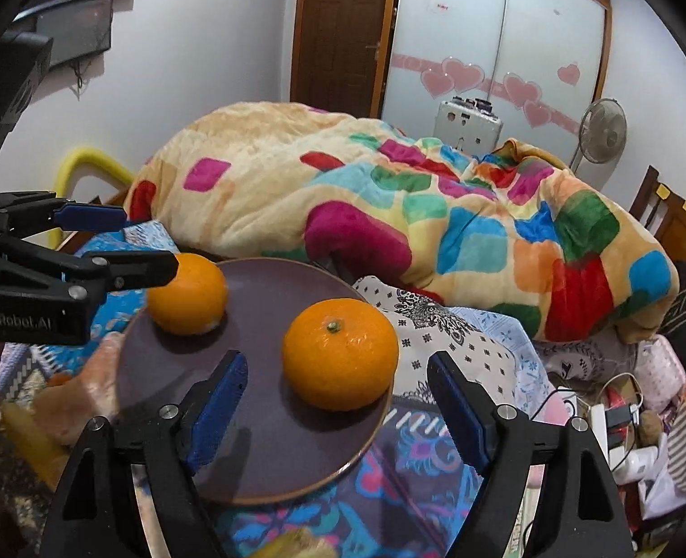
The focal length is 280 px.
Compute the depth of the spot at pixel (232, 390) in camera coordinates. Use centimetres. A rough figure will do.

I'd estimate 9 centimetres.

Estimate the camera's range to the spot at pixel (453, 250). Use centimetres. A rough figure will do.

That's 41 centimetres.

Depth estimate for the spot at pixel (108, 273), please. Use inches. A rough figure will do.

About 3 inches from the camera.

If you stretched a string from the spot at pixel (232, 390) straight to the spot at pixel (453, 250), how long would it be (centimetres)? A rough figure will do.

Somewhere around 39 centimetres.

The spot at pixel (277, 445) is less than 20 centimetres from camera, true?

Yes.

